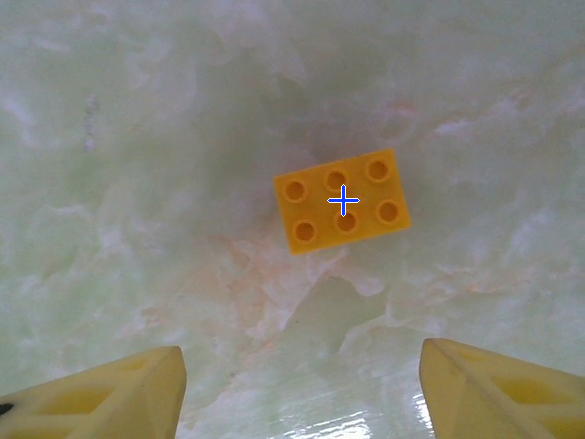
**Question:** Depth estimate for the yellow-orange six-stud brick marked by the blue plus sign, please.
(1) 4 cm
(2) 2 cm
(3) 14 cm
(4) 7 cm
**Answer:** 3

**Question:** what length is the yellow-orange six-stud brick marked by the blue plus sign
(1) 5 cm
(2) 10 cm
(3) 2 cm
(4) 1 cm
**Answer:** 1

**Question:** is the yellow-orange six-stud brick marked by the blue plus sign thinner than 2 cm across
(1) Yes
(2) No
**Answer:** 2

